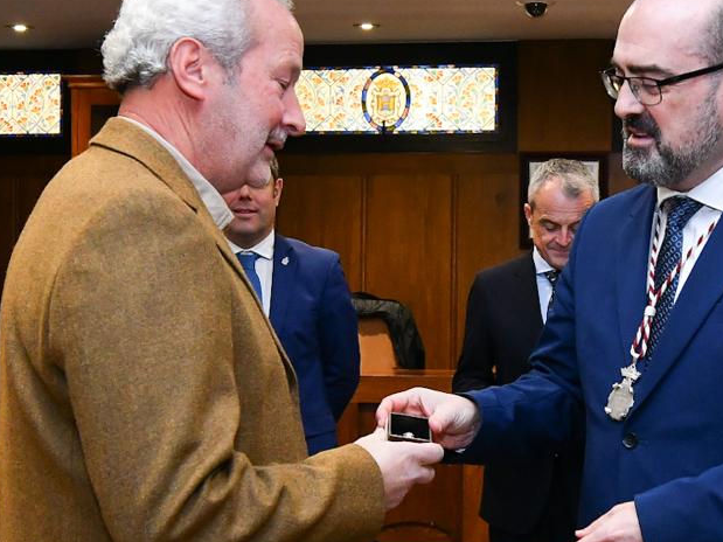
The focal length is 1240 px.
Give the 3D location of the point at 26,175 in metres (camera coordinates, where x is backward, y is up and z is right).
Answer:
(-9.23, 0.67, -2.38)

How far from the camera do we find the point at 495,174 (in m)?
8.58

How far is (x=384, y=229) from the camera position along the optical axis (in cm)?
875

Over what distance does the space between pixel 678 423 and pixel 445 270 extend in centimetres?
720

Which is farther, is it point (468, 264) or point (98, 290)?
point (468, 264)

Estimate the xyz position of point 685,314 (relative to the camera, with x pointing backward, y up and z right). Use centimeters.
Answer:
(-150, -5, 40)

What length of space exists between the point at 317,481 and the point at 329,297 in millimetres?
2103

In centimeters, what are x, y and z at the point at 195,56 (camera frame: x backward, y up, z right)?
(-135, 23, -17)

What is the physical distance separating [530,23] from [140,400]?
23.4 ft

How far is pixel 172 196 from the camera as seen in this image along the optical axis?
4.08 ft

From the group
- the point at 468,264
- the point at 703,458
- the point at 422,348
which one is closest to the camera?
the point at 703,458

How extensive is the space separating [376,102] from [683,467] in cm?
741

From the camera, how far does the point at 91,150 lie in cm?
135

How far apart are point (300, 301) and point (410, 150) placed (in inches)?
218

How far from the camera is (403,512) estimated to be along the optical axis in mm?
5999

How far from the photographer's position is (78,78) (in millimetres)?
7786

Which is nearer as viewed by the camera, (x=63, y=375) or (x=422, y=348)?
(x=63, y=375)

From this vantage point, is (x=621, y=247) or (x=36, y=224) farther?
(x=621, y=247)

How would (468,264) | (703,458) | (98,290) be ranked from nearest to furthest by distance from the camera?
(98,290) → (703,458) → (468,264)

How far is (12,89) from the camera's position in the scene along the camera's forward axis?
9.21 metres

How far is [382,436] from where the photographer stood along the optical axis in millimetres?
1469

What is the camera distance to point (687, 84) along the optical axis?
1552 mm

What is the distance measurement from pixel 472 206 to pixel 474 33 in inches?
46.2
